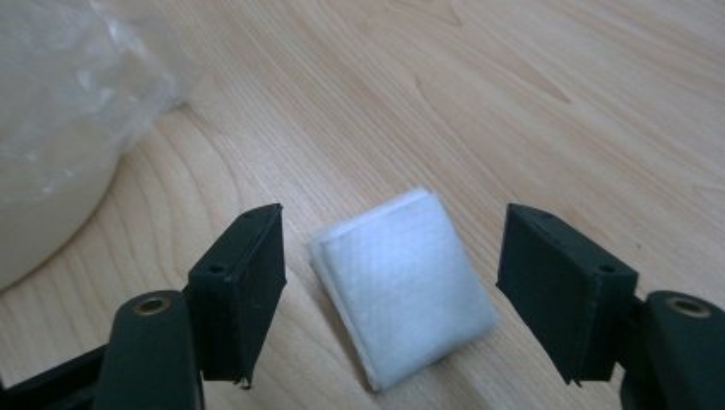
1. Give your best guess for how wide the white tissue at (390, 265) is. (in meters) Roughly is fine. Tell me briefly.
For the white tissue at (390, 265), the width is 0.04 meters.
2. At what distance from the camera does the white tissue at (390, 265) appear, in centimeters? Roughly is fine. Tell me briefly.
From the lens, the white tissue at (390, 265) is about 11 centimeters away.
